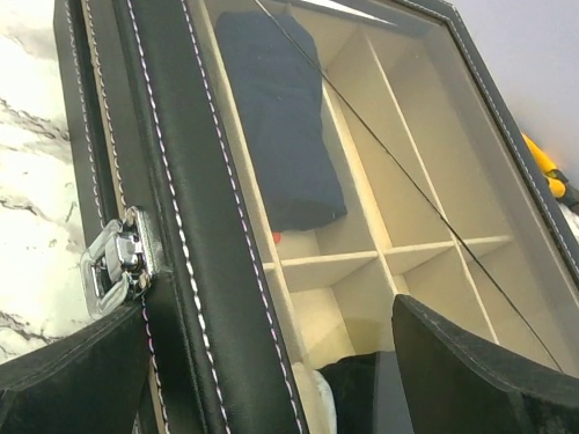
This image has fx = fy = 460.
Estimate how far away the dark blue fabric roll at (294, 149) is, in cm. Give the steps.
True size ≈ 12.1 cm
Opposite edges: (256, 12), (317, 227)
Size in the image = sqrt((317 - 256)^2 + (227 - 12)^2) = 223 px
Distance from the camera = focal length * true size / size in the image = 460 * 12.1 / 223 = 25.0 cm
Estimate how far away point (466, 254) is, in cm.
26.3
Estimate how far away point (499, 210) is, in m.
0.28
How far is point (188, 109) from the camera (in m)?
0.14
